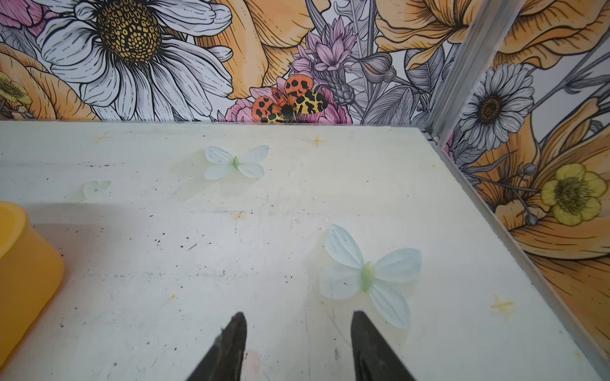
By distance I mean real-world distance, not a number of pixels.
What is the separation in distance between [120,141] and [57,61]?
0.167 m

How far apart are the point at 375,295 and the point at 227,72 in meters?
0.412

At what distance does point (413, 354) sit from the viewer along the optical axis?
0.571 ft

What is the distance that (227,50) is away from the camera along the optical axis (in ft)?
1.217

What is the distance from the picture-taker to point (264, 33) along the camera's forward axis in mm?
355

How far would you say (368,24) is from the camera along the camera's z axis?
34.8 cm

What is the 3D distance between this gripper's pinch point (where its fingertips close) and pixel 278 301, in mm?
113

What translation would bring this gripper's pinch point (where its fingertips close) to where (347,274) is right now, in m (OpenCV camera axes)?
(0.048, 0.024, 0.123)

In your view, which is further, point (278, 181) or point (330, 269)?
point (278, 181)

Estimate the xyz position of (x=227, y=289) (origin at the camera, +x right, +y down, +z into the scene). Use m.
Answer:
(-0.069, 0.084, 0.205)

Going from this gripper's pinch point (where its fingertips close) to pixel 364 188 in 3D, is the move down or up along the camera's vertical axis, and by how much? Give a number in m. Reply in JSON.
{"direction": "up", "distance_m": 0.060}

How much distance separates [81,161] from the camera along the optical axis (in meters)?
0.344

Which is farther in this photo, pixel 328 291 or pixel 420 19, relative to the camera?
pixel 420 19

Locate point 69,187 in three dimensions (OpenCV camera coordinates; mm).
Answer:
(-327, -11, 301)

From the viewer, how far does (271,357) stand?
0.169 meters

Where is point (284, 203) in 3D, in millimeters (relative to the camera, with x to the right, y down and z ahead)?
(-21, 10, 281)

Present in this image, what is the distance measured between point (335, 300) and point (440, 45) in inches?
16.96

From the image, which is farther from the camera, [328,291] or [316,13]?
[316,13]

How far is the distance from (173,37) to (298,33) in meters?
0.208

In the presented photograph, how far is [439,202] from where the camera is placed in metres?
0.292

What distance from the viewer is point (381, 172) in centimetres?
32.8

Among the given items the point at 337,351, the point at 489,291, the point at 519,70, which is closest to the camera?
the point at 337,351

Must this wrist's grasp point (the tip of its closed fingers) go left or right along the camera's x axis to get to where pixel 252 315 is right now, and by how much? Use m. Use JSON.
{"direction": "left", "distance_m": 0.043}

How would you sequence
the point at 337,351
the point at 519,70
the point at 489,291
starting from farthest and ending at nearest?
1. the point at 519,70
2. the point at 489,291
3. the point at 337,351

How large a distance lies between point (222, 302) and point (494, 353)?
0.235 meters

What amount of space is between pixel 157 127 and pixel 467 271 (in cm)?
53.4

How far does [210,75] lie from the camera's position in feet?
1.296
